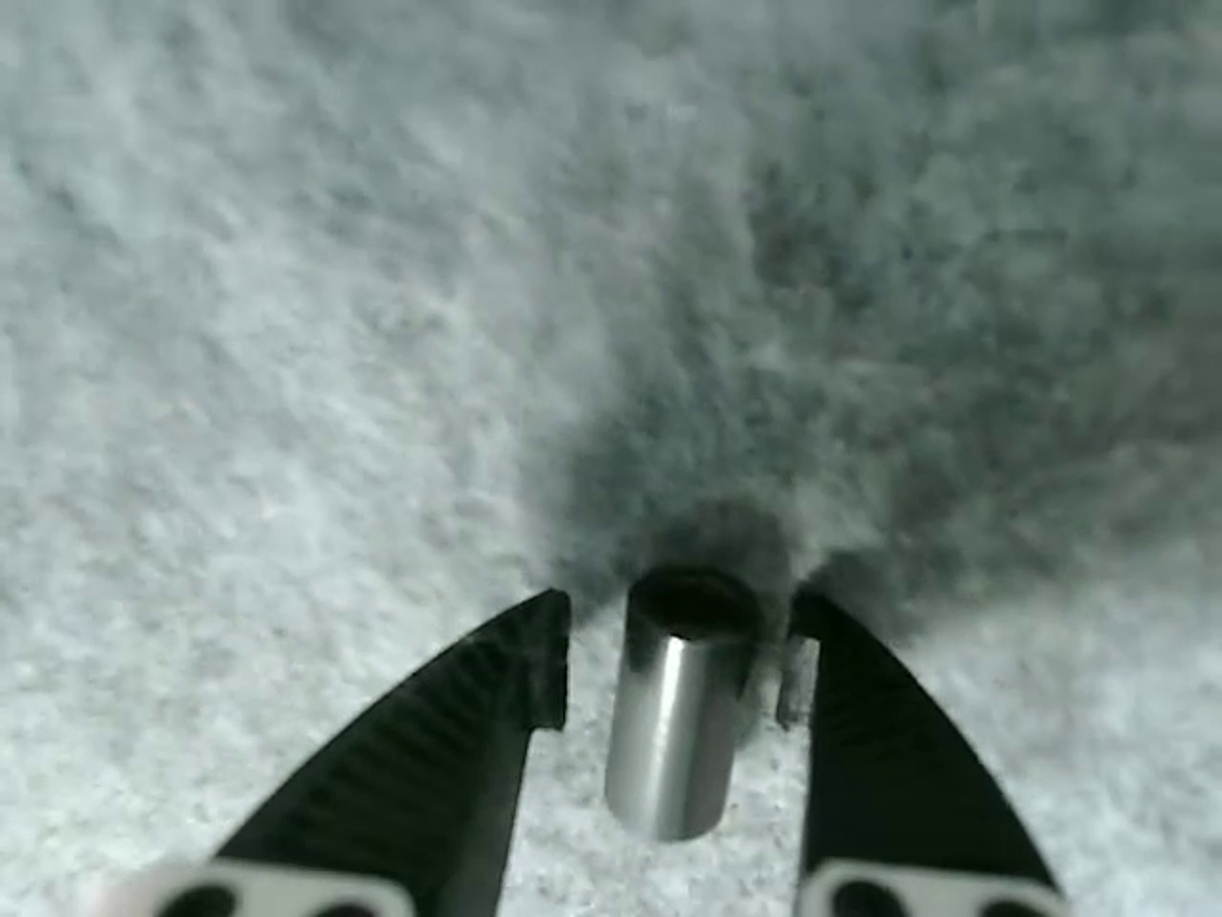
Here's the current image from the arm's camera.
End to end, the silver sleeve at pixel (684, 717) spans about 37 mm.
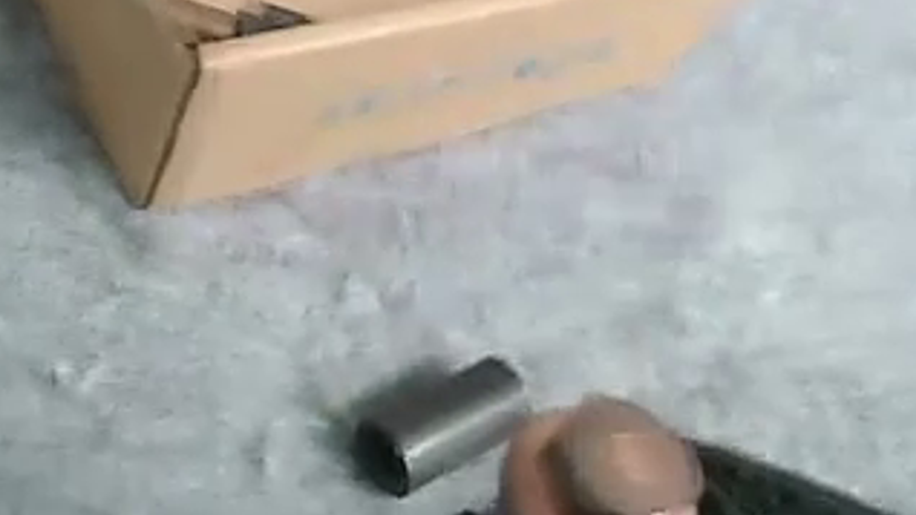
End to end, the loose sleeve at pixel (433, 424) spans about 33 mm.
